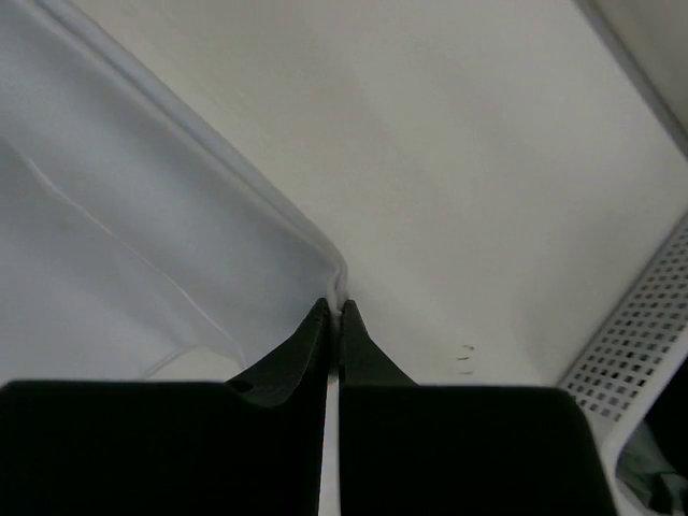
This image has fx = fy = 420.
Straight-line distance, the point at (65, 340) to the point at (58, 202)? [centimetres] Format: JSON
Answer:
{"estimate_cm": 9.0}
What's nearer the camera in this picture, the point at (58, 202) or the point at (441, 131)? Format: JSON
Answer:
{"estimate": "point at (58, 202)"}
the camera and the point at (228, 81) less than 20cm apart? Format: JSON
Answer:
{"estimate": false}
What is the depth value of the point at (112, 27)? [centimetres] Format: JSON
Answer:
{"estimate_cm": 27.3}
